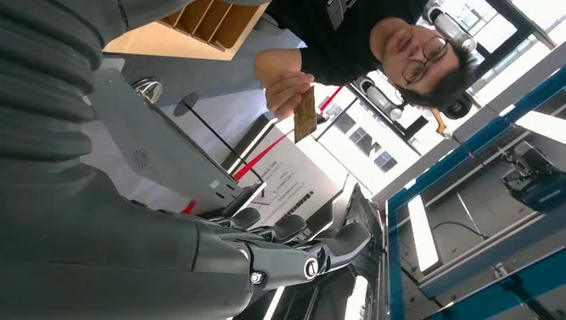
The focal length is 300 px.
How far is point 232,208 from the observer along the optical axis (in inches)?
57.07

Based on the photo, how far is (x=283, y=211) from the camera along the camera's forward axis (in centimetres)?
562.3

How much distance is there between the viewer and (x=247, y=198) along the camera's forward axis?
1.560 m

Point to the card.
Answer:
(305, 115)
